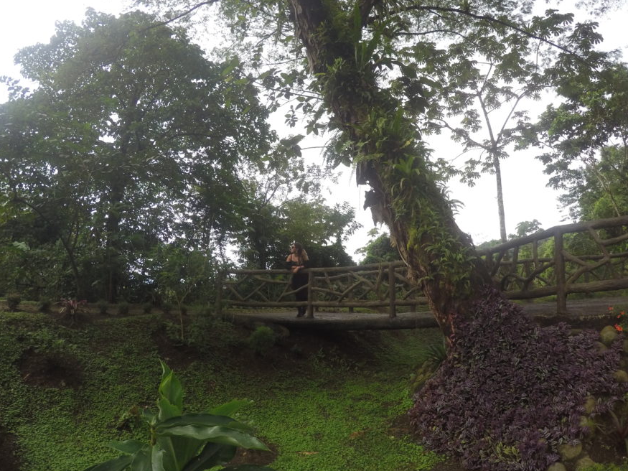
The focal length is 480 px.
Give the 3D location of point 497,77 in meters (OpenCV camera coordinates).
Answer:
(3.68, -3.18, 9.87)

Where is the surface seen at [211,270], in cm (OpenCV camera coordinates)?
(-168, 57, 789)

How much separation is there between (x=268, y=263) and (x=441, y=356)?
8.14 m

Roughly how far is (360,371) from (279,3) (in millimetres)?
6137

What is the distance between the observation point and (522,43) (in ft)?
25.0

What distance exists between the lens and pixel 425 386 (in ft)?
17.4

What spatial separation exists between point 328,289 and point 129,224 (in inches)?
160

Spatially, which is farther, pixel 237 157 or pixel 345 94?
pixel 237 157

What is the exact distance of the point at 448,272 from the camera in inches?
204

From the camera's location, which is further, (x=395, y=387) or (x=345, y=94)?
(x=395, y=387)

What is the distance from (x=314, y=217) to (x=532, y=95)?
23.7ft

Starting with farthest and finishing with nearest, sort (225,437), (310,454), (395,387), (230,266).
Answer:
(230,266) > (395,387) > (310,454) > (225,437)

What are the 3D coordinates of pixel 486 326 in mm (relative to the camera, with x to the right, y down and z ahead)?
(1714, 905, 4922)

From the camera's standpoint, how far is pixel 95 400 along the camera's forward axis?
558 cm

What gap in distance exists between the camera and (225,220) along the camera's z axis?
1065cm

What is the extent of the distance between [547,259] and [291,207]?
10.0 meters

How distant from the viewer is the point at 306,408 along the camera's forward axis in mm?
6445

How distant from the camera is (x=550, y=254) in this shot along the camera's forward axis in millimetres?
13997

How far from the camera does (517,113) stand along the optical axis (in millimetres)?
15432

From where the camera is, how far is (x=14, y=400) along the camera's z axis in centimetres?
499

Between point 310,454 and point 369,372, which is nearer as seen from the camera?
point 310,454

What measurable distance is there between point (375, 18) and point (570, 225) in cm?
379

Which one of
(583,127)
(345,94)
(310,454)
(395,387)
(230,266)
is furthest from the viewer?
(583,127)
